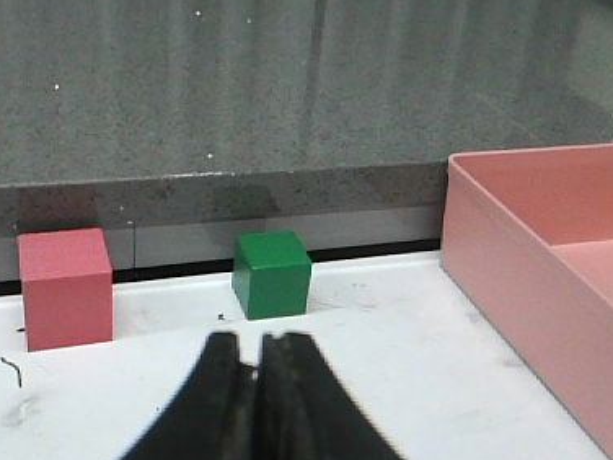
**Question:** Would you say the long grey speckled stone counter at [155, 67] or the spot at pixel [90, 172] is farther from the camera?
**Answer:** the long grey speckled stone counter at [155, 67]

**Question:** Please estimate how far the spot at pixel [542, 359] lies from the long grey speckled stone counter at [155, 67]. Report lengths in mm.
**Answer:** 470 millimeters

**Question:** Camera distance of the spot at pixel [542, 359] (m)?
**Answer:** 0.574 meters

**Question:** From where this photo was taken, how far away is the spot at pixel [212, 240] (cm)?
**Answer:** 64.7 centimeters

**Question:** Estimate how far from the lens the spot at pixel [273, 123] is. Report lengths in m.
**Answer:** 0.715 meters

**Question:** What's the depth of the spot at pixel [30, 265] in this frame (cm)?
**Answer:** 54.2 centimeters

